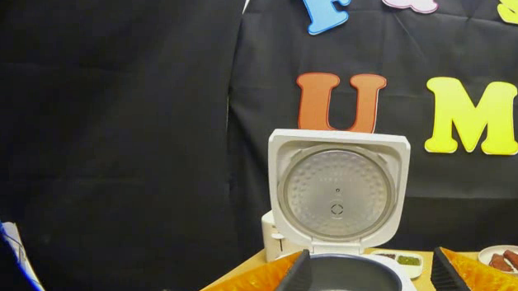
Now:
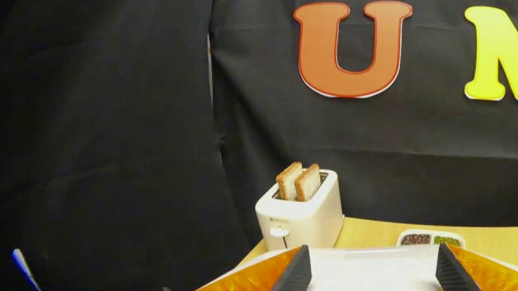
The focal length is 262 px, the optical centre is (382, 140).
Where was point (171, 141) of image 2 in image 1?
[191, 168]
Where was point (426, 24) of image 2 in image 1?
[397, 93]
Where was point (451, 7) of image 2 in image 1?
[416, 79]
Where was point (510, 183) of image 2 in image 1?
[465, 218]
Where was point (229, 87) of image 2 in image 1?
[241, 134]
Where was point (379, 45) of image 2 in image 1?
[359, 110]
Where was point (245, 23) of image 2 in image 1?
[258, 83]
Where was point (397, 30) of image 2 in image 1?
[374, 99]
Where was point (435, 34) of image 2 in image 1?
[403, 101]
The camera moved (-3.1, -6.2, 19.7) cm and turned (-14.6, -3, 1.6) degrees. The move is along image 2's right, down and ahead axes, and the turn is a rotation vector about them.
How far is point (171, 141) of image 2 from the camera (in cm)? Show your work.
In image 1: (191, 168)
Lens distortion: too large to triangulate
Depth ≈ 53.4 cm
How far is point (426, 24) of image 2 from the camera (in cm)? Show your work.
In image 1: (397, 93)
Lens distortion: too large to triangulate
Depth ≈ 62.1 cm
